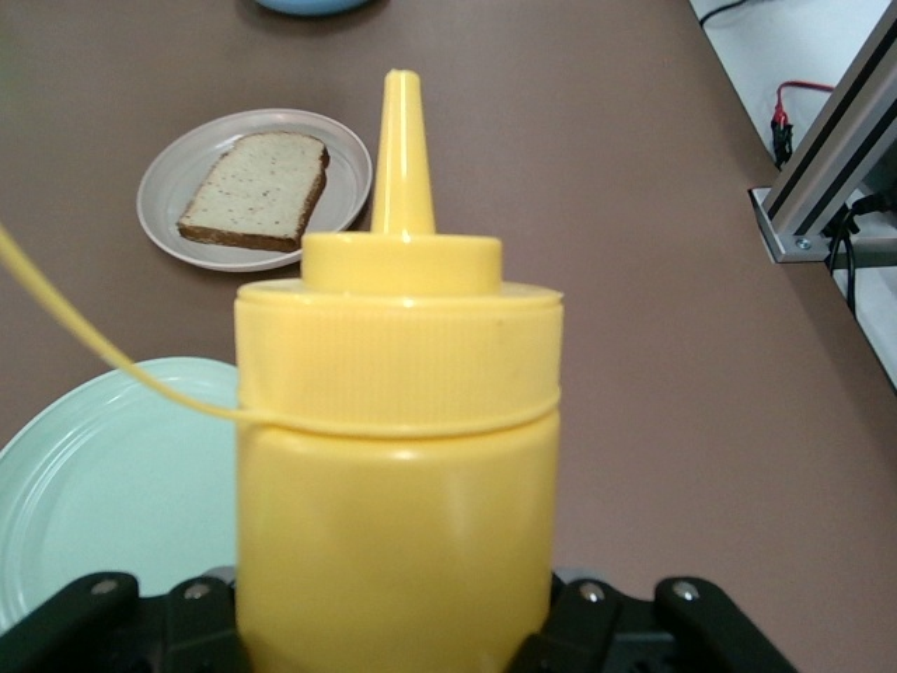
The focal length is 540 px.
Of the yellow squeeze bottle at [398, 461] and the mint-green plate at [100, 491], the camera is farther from the mint-green plate.
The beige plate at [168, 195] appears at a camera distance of 0.468 m.
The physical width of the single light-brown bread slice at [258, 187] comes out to 0.109 m.
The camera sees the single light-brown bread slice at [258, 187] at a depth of 0.472 m.
